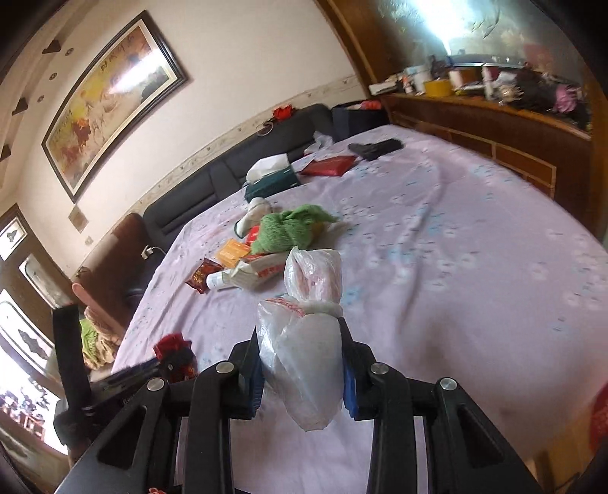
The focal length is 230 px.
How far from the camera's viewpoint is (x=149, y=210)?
1793mm

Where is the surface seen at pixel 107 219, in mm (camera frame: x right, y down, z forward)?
(-2158, -494, 1936)

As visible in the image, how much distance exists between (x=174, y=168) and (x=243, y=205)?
154.4cm

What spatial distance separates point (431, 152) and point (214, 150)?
5.695 feet

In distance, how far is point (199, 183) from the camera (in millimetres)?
1622

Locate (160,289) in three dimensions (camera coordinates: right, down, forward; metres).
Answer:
(-0.371, 0.071, 0.544)

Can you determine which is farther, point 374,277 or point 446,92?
point 446,92

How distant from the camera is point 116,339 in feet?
4.988

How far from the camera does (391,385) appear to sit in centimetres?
6.9

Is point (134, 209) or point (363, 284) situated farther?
point (134, 209)

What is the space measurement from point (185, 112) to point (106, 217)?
1504 mm

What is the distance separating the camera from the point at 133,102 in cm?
125.2

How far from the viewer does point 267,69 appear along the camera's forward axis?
1305 millimetres

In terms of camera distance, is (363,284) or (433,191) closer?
(363,284)

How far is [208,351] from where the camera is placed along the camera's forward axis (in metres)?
0.303

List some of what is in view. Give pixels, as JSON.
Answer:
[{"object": "clear plastic bag", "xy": [304, 342]}]

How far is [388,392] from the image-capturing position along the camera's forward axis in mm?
66

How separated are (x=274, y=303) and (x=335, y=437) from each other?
0.142 m
